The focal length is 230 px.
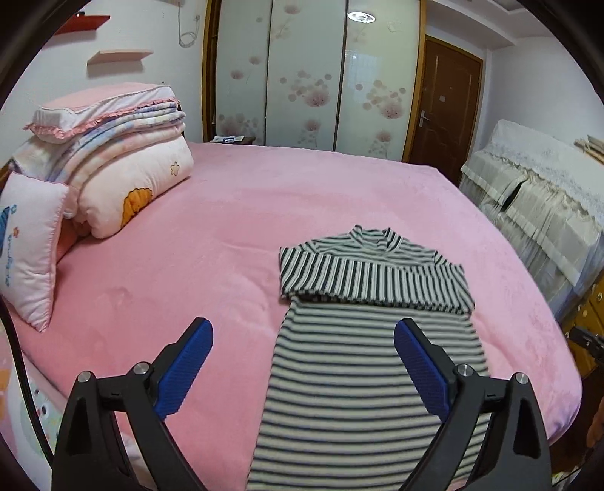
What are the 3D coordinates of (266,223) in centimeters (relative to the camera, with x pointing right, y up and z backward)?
(-10.3, 9.7, -69.8)

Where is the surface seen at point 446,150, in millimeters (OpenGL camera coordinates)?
(1931, 1397, -2410)

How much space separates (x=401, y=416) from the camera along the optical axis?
0.909ft

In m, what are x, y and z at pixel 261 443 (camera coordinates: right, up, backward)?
(-0.054, -0.261, -0.242)

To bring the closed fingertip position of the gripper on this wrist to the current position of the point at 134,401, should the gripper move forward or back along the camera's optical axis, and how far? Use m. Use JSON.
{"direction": "back", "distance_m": 0.082}

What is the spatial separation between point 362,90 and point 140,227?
2.123m

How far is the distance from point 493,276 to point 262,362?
2.303 ft

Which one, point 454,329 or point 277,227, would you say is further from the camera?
point 277,227

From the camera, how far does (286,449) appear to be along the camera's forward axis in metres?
0.239

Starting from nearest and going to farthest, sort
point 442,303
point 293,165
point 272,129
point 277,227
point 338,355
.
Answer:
point 338,355, point 442,303, point 277,227, point 293,165, point 272,129

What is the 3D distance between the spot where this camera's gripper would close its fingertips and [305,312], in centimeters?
31.8

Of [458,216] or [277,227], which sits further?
[458,216]

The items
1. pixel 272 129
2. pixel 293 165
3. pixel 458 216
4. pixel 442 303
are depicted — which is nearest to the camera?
pixel 442 303

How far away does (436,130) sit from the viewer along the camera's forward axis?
2.284 meters

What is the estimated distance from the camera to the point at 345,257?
57.5 centimetres

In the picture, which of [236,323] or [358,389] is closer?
[358,389]

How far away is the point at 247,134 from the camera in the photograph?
2.174 m

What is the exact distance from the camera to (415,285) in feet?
1.659

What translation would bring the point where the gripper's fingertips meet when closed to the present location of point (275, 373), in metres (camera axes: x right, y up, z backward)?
(-0.039, -0.151, -0.202)

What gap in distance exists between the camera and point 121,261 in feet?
1.679

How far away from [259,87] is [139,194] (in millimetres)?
1858

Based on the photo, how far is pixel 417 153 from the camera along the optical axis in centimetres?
253.4

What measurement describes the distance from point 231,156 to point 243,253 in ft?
3.367

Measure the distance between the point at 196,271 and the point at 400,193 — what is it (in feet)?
3.025

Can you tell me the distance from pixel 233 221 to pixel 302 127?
5.880 feet

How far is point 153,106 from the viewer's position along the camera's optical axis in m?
0.633

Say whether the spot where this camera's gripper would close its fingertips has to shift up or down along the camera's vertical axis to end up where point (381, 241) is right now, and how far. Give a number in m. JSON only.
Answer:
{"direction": "up", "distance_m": 0.076}
